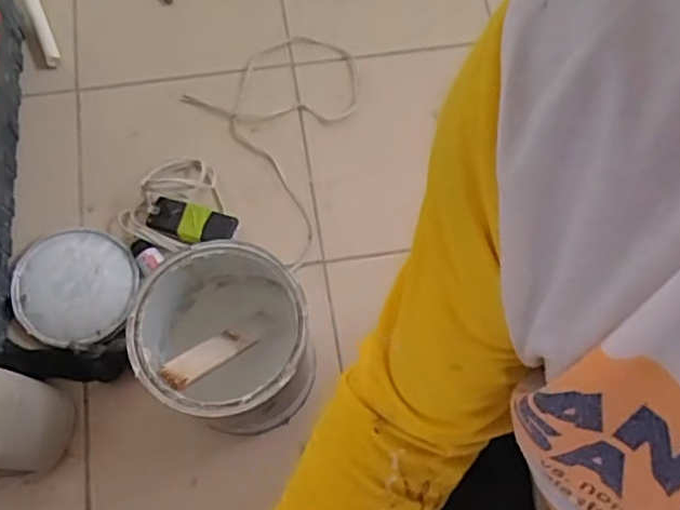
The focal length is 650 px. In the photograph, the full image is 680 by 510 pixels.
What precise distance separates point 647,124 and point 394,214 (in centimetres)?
69.8

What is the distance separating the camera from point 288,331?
0.76 meters

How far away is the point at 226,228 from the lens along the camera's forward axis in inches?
32.69

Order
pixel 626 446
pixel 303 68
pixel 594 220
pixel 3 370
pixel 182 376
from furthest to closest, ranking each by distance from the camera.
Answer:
pixel 303 68
pixel 3 370
pixel 182 376
pixel 626 446
pixel 594 220

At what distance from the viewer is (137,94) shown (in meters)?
0.93

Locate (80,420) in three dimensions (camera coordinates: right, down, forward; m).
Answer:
(-0.312, 0.200, 0.786)

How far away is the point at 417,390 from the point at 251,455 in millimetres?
487

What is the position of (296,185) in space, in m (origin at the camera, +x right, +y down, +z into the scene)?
(-0.059, -0.096, 0.888)

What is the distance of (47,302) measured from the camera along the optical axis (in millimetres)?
804

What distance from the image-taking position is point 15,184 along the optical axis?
0.87 metres

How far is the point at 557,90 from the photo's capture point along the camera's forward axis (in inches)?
7.46

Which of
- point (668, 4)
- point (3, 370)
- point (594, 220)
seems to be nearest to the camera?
point (668, 4)

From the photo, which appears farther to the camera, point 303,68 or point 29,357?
point 303,68

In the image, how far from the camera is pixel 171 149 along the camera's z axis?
35.30 inches

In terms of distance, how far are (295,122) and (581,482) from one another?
0.73 metres

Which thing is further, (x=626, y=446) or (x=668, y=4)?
(x=626, y=446)

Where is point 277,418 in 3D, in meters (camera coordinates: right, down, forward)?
(-0.075, 0.197, 0.781)

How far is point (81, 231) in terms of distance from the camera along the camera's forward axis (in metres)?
0.85

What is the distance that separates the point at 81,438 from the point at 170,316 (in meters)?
0.19

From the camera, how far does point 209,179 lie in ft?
2.84

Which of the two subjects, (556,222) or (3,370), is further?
(3,370)

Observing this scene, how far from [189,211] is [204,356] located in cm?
24.5

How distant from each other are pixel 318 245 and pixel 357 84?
0.26 meters
